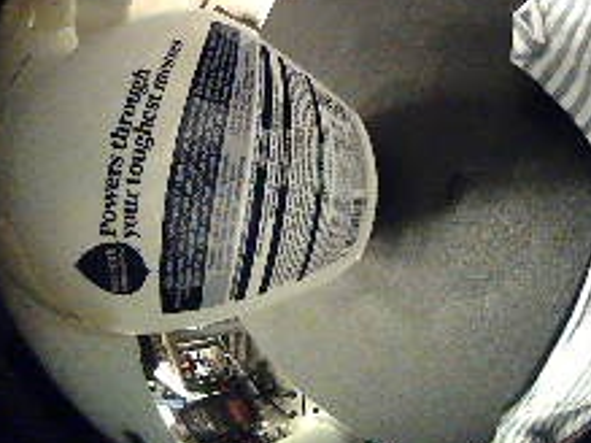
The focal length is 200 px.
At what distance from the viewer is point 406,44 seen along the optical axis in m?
0.10

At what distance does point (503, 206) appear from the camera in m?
0.07

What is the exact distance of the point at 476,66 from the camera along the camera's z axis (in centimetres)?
6.7

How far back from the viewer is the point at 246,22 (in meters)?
0.77

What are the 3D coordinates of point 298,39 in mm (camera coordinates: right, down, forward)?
(-10, -245, 207)

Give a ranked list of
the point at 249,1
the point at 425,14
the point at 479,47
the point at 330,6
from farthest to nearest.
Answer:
the point at 249,1 > the point at 330,6 > the point at 425,14 > the point at 479,47

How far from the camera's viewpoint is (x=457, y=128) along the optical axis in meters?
0.09

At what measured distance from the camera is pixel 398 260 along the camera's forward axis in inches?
5.11

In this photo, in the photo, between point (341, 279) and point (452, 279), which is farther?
point (341, 279)

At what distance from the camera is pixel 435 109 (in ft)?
0.31

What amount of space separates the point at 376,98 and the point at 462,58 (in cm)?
7.4

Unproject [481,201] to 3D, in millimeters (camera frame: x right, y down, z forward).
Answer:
(102, -3, 84)

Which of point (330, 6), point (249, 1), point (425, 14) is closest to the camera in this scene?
point (425, 14)

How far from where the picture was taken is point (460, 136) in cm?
8.8

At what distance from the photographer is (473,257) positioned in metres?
0.09

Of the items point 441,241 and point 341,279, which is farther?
point 341,279

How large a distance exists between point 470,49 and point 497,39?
22mm

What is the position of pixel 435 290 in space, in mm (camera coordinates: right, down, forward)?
(83, 50, 111)

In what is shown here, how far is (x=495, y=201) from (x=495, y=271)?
0.04 m

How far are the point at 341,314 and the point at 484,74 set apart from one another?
0.691ft

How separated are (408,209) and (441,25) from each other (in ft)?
0.48

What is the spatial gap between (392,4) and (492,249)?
22.4 cm

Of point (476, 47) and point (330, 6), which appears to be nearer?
point (476, 47)
